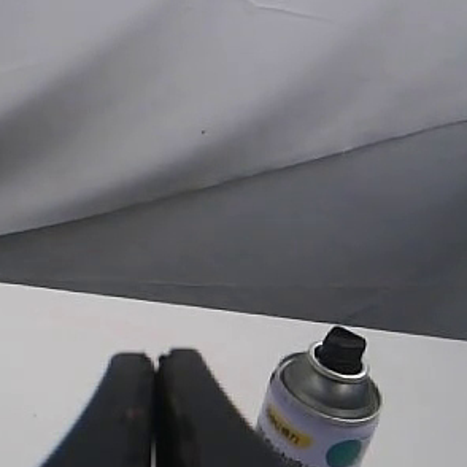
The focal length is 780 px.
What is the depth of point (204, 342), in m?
0.657
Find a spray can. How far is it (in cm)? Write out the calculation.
Position in the image: (321, 401)
Edge pixels: (269, 386), (374, 430)
Size in pixels = sqrt((374 - 269)**2 + (430 - 386)**2) = 114 px
True size ~ 5.7 cm
Distance from the camera = focal length * true size / size in pixels = 780 * 5.7 / 114 = 39.0 cm
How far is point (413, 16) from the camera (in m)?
0.862
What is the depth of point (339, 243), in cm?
100.6
